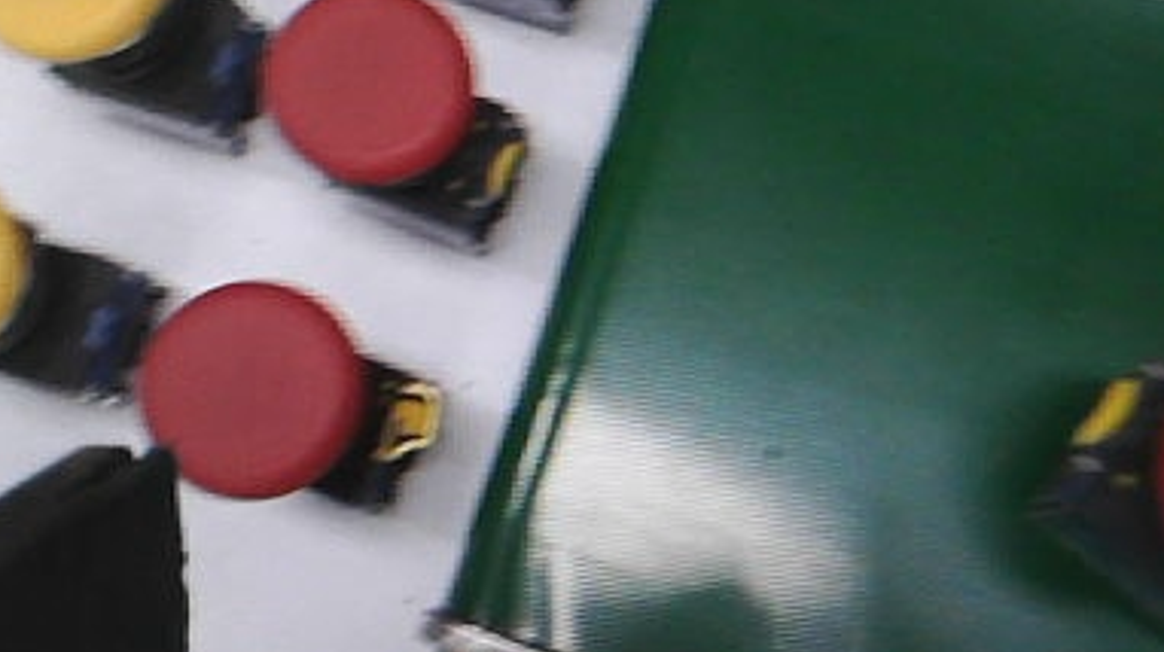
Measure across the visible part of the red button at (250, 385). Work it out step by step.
Physical size ≈ 3.8 cm
Edge pixels: (186, 304), (321, 473)
Size in pixels = √((321 - 186)² + (473 - 304)²) = 216 px
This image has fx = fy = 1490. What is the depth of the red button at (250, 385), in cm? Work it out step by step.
Depth = focal length × physical size / size in pixels = 1490 × 3.8 / 216 = 26.2 cm
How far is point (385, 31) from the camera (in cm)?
26.7
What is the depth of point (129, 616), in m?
0.089
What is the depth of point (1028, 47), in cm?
27.5
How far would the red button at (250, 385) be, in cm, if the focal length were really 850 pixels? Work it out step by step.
Depth = focal length × physical size / size in pixels = 850 × 3.8 / 216 = 15.0 cm
